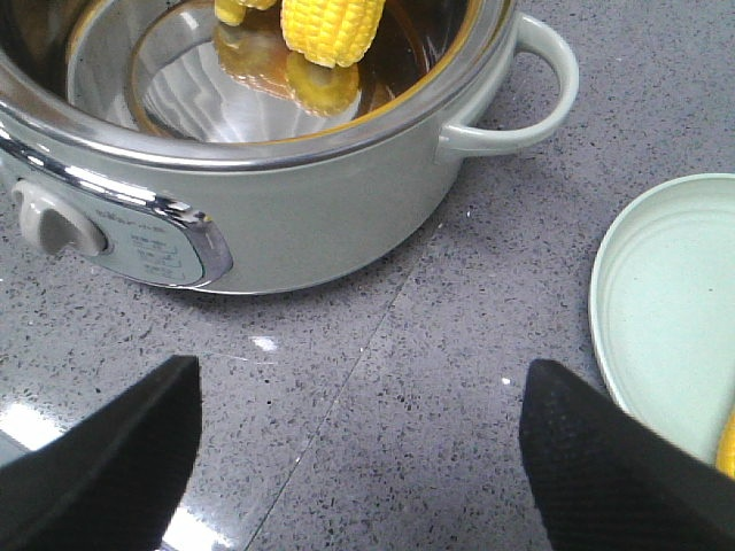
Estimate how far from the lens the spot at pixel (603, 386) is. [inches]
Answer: 12
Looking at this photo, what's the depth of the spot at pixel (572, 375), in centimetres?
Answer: 11
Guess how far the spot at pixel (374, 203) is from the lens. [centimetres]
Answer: 24
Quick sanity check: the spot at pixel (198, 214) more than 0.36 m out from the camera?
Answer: No
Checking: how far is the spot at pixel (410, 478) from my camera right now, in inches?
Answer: 11
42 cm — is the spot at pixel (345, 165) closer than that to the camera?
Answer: Yes
